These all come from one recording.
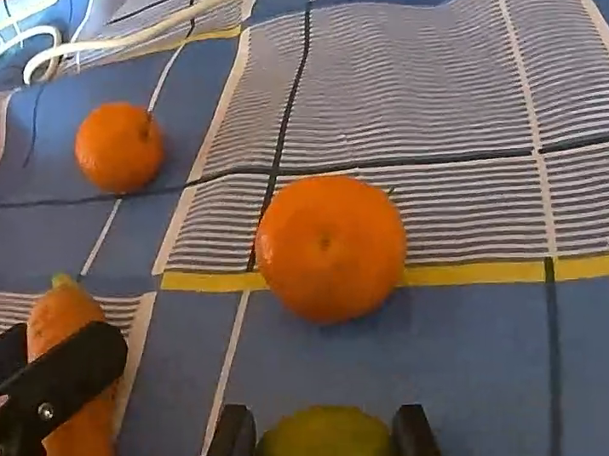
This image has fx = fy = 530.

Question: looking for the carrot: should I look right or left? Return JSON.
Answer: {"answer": "left"}

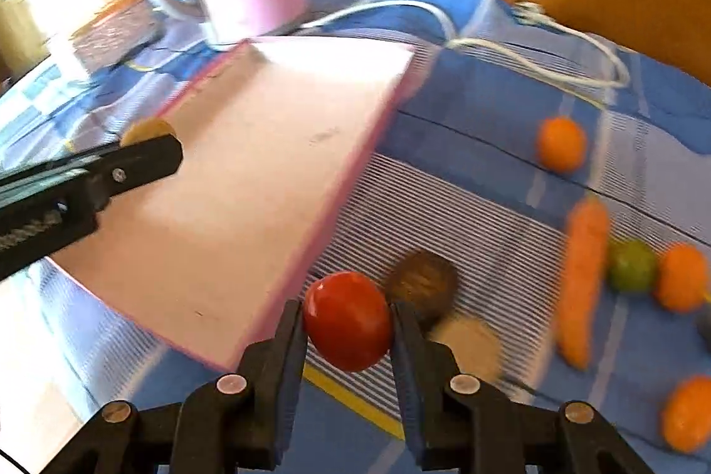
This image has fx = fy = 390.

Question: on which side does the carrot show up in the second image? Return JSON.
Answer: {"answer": "right"}

